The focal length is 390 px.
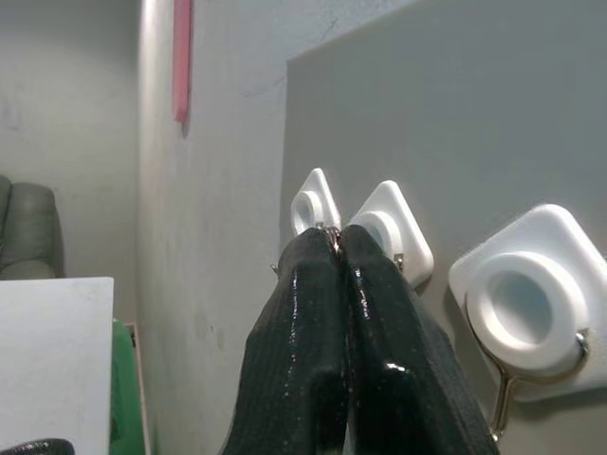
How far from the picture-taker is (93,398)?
569 millimetres

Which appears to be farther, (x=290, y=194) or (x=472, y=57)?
(x=290, y=194)

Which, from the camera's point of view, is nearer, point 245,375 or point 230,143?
point 245,375

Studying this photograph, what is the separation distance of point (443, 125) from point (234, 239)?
0.257m

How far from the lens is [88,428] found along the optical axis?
0.508 m

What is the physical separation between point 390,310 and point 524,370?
0.050 m

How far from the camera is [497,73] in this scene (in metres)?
0.103

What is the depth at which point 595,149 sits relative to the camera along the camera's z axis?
3.25 inches

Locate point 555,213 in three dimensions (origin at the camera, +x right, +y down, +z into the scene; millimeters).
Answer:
(59, -2, 88)

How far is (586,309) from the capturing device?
0.082 m

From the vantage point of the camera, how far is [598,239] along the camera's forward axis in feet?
0.271

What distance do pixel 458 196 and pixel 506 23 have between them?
48 millimetres

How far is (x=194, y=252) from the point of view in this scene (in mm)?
520

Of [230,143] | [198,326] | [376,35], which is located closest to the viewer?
[376,35]

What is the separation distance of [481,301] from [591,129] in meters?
0.048

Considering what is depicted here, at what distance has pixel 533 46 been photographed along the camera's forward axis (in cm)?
9.5

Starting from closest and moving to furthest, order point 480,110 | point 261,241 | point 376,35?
point 480,110
point 376,35
point 261,241

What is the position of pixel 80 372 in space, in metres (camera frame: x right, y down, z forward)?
(-0.372, 0.247, 0.633)

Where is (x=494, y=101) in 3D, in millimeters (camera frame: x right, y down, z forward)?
(52, -33, 103)

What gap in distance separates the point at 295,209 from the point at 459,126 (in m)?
0.109

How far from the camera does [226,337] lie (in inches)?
14.67

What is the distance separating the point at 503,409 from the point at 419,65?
108mm

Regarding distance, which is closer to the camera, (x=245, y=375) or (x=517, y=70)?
(x=245, y=375)
